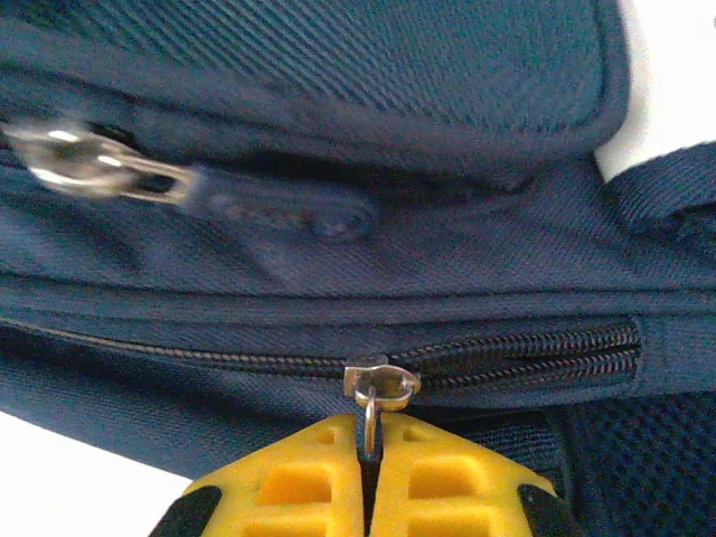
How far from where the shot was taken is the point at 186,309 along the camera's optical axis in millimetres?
87

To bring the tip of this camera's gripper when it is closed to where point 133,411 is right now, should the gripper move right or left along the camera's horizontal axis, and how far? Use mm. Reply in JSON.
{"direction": "left", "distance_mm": 51}

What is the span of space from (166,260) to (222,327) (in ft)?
0.057

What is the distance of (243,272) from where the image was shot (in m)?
0.087

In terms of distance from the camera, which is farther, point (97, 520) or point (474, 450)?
point (97, 520)

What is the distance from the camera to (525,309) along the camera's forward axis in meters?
0.095

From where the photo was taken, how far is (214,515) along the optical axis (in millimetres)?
57

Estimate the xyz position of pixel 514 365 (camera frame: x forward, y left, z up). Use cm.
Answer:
(9.8, -3.5, -2.1)

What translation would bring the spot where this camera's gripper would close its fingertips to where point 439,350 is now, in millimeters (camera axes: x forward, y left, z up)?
(2, -17, 19)

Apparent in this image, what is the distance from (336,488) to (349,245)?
0.147ft

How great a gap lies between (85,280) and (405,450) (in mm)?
68

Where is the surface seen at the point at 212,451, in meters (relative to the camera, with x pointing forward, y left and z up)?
(0.100, 0.033, -0.041)

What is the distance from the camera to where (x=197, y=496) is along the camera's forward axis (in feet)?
0.200

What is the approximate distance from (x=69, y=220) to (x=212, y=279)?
0.029 meters

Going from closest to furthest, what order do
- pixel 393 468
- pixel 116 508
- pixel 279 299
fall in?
pixel 393 468 → pixel 279 299 → pixel 116 508

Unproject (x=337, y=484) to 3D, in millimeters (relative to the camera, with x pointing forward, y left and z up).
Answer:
(65, 3, -32)

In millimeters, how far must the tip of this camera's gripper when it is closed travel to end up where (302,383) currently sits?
18

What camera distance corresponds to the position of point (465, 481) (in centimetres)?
6.8

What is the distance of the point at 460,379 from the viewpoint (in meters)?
0.098

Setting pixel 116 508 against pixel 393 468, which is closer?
pixel 393 468

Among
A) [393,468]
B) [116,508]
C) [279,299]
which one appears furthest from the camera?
[116,508]

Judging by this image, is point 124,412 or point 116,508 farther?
point 116,508

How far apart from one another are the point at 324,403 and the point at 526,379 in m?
0.046

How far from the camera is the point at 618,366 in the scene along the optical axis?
0.100m

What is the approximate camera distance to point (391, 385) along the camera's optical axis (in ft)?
0.294

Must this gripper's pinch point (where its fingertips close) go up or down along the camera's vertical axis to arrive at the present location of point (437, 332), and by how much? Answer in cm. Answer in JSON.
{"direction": "up", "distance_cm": 2.2}

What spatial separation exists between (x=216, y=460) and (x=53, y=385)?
4.0cm
